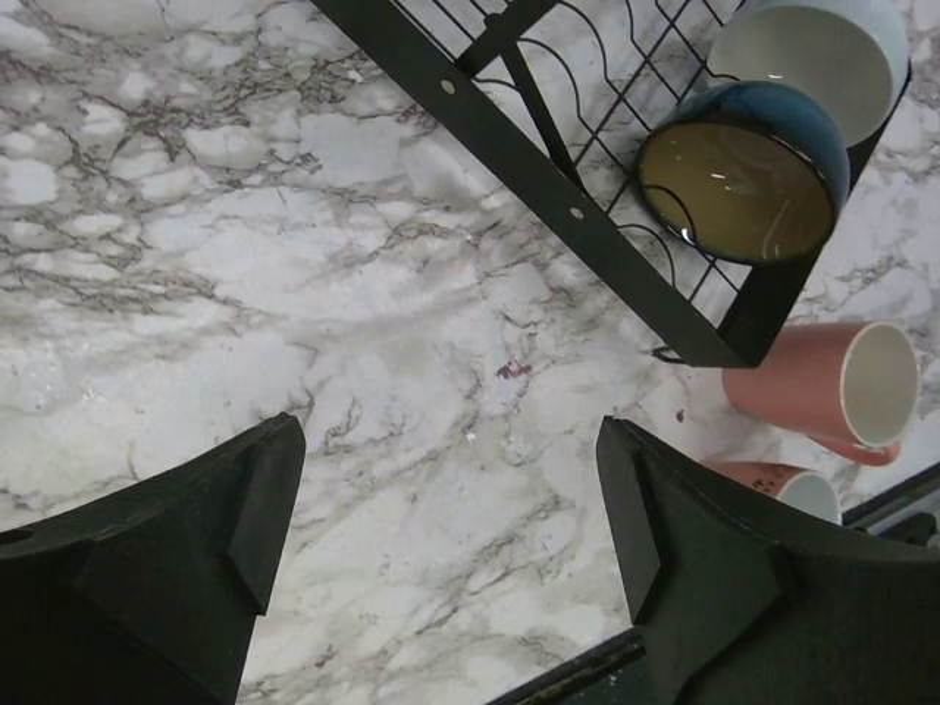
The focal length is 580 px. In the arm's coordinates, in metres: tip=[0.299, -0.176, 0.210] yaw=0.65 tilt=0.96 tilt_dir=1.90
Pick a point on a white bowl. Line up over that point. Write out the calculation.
White bowl: at (837, 50)
Spot straight below the gripper: (321, 398)
Gap right in the image ≈ 0.286 m
Gap up in the image ≈ 0.207 m
Image right, in the arm's axes = (cos(yaw), sin(yaw)) = (cos(0.65), sin(0.65)) = (0.796, 0.605)
Image up, in the arm's axes = (-sin(yaw), cos(yaw)) = (-0.605, 0.796)
Move = gap right × image right + gap up × image up = 0.286 × (0.796, 0.605) + 0.207 × (-0.605, 0.796) = (0.102, 0.338) m
Goal = tip + move = (0.299, -0.176) + (0.102, 0.338) = (0.401, 0.162) m
Distance to move = √(0.102² + 0.338²) = 0.353 m
Lined up to begin with (within 0.02 m)? 0.353 ≥ 0.02, so no
